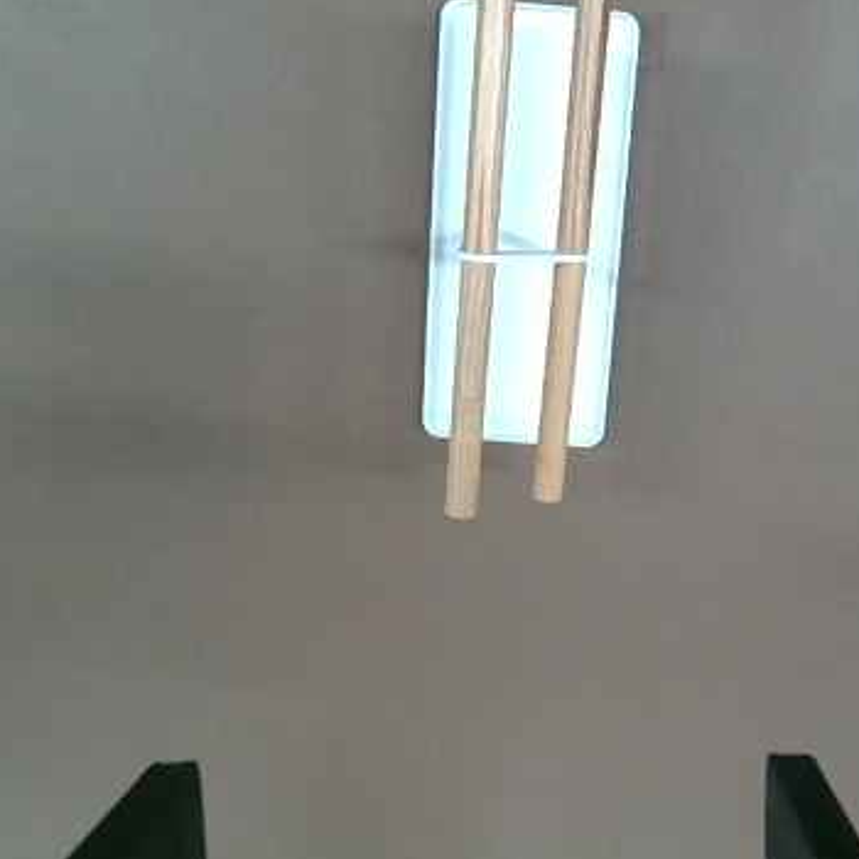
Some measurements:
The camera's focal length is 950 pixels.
- TCP vertical move in camera frame for the rack located at (526, 342): Up
- depth at the rack located at (526, 342): 50.1 centimetres
